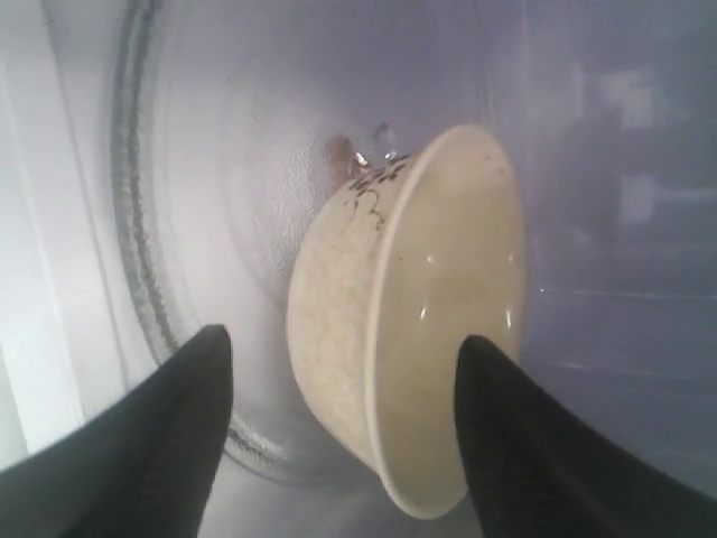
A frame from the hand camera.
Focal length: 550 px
Less than 200 millimetres from the camera: is that where the spot at column 292, row 298 is?
Answer: Yes.
What depth would a depth sensor at the camera report for the cream bowl near column 426, row 336 in mm?
Answer: 218 millimetres.
Which has the larger depth value, the spot at column 75, row 218 or the spot at column 272, row 57?
Answer: The spot at column 272, row 57.
The spot at column 106, row 497 — depth in mm?
Answer: 64 millimetres.
How far away does the spot at column 243, row 241 sit from the point where this was shot in mm?
Answer: 183 millimetres.
Could you check if the spot at column 316, row 251 is closer to the camera than 400 millimetres?
Answer: Yes.
